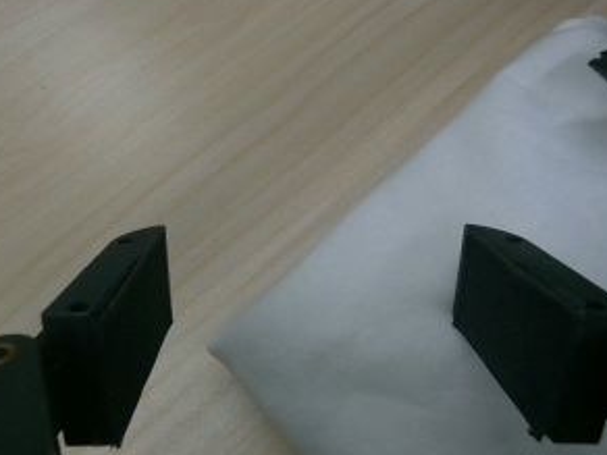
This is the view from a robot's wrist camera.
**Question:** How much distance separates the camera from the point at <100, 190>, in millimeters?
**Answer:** 170 millimeters

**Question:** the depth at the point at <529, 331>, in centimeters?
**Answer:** 7.7 centimeters

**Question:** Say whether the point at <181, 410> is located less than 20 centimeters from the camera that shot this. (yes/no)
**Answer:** Yes

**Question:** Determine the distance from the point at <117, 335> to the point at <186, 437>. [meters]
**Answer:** 0.073 meters

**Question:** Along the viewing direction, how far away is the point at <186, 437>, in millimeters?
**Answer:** 130 millimeters

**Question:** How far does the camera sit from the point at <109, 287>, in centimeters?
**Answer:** 7.2 centimeters

